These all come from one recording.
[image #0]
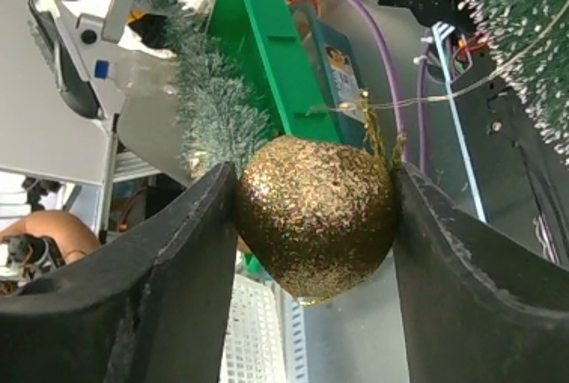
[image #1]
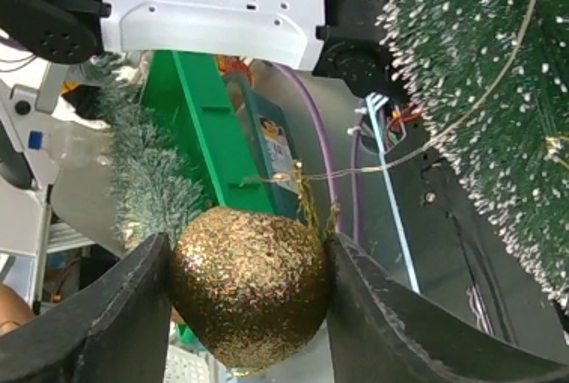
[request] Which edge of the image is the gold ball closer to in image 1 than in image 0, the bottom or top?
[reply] bottom
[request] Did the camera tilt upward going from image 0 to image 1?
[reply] yes
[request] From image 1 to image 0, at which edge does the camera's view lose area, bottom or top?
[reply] top
